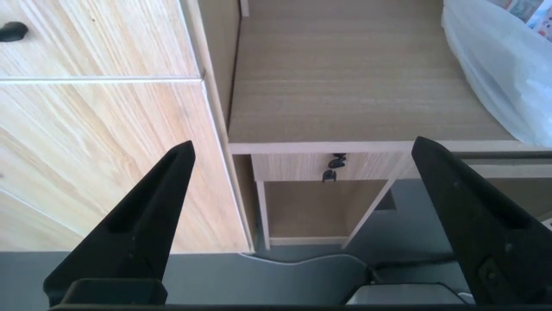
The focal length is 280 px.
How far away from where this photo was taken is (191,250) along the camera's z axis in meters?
0.963

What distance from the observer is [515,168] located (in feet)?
1.703

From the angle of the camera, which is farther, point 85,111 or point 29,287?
point 29,287

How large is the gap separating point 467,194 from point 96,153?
19.76 inches

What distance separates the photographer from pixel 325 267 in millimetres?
1007

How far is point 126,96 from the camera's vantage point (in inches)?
13.61

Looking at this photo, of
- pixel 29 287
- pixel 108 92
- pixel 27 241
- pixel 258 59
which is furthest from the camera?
pixel 29 287

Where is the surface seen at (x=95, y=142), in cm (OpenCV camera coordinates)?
(-27.1, -2.8, 42.6)

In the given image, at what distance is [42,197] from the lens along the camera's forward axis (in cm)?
60.2

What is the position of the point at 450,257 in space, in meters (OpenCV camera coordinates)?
(0.641, 0.352, 1.030)

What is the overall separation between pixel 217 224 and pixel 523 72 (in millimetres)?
662

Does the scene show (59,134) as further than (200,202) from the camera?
No

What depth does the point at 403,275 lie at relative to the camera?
0.999 m

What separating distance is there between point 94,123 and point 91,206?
13.10 inches

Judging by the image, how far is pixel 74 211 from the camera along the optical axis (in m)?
0.666

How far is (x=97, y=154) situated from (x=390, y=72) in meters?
0.512

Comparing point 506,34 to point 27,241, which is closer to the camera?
point 506,34

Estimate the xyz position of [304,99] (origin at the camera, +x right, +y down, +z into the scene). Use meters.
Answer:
(0.047, -0.100, 0.462)

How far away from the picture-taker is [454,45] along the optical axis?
0.487 metres

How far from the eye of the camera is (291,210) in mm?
986

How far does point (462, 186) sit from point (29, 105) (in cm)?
46.9

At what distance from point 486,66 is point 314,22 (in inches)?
12.49

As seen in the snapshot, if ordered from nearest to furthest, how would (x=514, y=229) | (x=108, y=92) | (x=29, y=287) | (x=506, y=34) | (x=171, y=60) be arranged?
(x=514, y=229) → (x=171, y=60) → (x=108, y=92) → (x=506, y=34) → (x=29, y=287)
